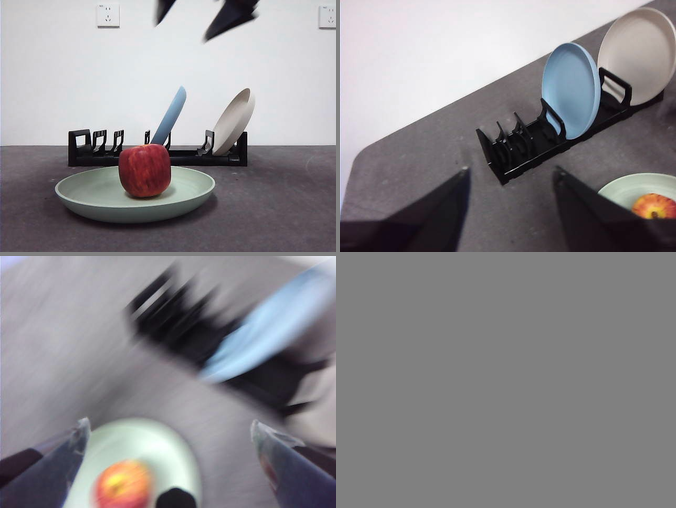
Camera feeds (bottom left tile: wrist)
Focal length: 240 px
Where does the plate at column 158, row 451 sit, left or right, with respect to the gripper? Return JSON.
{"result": "left"}
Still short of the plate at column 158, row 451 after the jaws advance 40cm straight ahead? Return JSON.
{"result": false}
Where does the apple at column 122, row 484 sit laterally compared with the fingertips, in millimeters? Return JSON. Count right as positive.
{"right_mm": -57}
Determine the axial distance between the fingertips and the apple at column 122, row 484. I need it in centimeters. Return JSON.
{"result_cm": 9}
